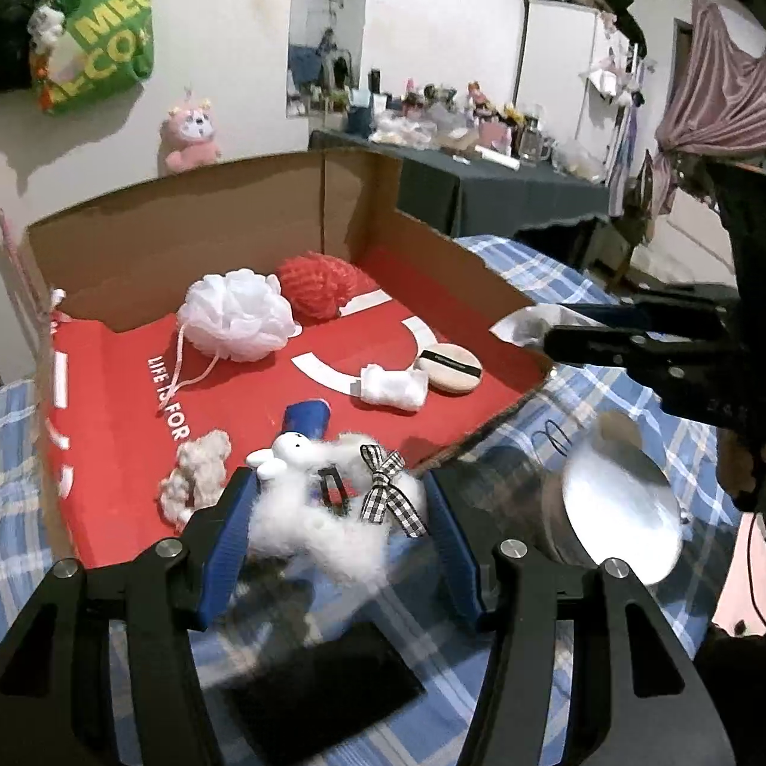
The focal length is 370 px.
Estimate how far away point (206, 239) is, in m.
0.31
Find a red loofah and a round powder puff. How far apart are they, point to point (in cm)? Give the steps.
Red loofah: at (322, 284), depth ≈ 31.3 cm
Round powder puff: at (447, 368), depth ≈ 29.2 cm
Difference in the image plane ≈ 12.7 cm
Depth difference = 31.3 - 29.2 = 2.1 cm
Total distance = sqrt(difference in the image plane^2 + depth difference^2) = sqrt(12.7^2 + 2.1^2) = 12.9 cm
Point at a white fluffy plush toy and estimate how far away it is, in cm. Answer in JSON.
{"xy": [319, 521], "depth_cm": 10.1}
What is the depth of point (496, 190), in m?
0.80
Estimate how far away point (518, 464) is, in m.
0.24
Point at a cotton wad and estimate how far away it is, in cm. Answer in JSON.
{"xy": [199, 473], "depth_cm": 18.7}
